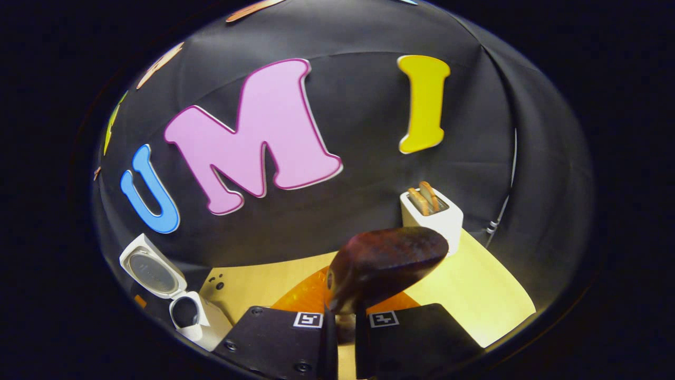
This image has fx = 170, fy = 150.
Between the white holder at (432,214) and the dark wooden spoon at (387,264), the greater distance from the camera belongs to the white holder.
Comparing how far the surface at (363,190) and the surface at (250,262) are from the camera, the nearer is the surface at (363,190).
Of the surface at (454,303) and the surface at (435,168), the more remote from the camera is the surface at (435,168).
